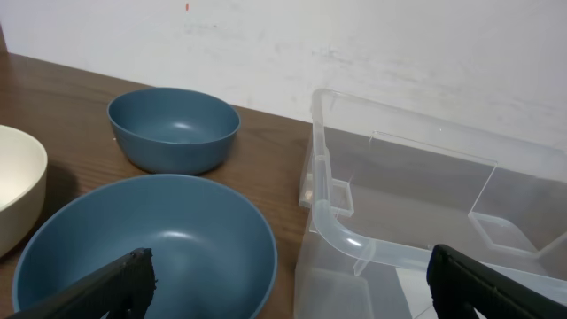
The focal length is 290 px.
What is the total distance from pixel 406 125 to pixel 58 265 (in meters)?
0.394

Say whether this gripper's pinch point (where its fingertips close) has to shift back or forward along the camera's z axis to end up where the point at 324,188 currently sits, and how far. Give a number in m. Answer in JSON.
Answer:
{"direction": "forward", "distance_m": 0.067}

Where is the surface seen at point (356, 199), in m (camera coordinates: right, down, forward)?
(0.103, 0.057, 0.415)

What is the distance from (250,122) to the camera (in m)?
0.547

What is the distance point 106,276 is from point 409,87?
588 millimetres

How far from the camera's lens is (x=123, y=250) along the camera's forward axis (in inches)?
10.12

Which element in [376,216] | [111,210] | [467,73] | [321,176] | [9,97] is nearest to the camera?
[321,176]

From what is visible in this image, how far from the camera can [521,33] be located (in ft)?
1.625

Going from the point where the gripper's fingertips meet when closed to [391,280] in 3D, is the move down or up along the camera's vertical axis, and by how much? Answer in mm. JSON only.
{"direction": "down", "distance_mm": 34}

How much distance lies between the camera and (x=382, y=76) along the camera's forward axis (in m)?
0.549

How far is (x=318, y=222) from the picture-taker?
0.476 feet

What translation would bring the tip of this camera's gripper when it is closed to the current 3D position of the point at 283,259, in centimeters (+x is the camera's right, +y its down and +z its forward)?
(0.0, 7.0, 20.6)

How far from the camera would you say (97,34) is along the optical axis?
0.534 m

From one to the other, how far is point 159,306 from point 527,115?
714mm

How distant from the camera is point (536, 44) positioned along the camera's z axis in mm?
504

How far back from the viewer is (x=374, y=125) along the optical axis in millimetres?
389

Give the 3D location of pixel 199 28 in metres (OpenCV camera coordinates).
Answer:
(-0.155, -0.239, 0.519)

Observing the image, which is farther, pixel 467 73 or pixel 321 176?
pixel 467 73

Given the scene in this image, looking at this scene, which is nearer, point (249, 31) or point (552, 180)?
point (552, 180)

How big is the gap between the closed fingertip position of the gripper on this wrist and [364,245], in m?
0.065

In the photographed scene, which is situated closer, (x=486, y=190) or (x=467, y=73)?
(x=486, y=190)

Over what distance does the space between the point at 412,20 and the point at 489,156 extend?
263mm

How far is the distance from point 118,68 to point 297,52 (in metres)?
0.357

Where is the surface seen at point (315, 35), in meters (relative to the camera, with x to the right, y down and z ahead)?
(0.055, -0.225, 0.514)

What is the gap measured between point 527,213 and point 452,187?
0.388 feet

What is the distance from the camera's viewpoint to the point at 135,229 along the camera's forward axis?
268 mm

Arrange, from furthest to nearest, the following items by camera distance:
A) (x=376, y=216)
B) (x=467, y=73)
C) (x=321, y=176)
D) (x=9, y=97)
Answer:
(x=467, y=73) > (x=9, y=97) > (x=376, y=216) > (x=321, y=176)
